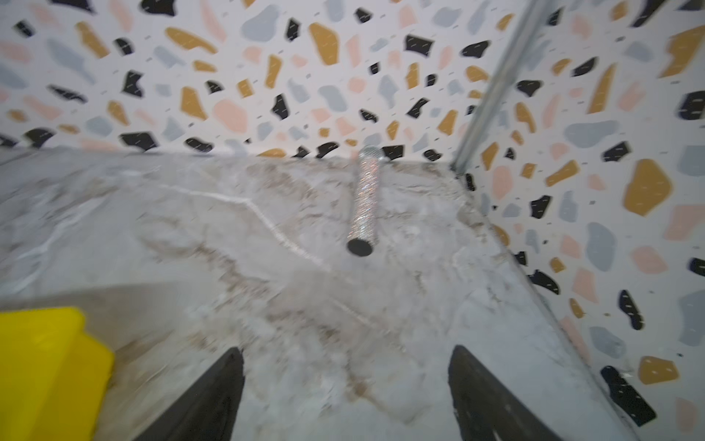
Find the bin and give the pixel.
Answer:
[46, 362]

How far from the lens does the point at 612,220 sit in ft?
1.071

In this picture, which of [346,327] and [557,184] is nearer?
[346,327]

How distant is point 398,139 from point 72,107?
579mm

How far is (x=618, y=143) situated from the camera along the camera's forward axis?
32.0cm

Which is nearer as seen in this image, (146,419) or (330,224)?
(146,419)

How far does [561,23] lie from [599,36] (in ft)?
0.220

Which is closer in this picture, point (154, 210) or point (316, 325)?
point (316, 325)

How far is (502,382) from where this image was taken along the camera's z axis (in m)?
0.274

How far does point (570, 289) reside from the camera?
374 millimetres

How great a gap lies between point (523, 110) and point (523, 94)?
0.086ft

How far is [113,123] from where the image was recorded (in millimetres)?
431

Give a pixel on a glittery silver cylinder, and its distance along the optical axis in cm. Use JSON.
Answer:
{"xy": [364, 203], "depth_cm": 37.9}

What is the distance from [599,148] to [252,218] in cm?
50.1

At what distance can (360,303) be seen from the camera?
312 millimetres

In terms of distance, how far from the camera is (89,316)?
0.259 m

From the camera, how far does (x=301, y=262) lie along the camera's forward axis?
13.34 inches

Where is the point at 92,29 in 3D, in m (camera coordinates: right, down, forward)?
(-0.357, -0.248, 0.347)

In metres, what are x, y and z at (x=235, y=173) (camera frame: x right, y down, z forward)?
(-0.199, -0.073, 0.439)
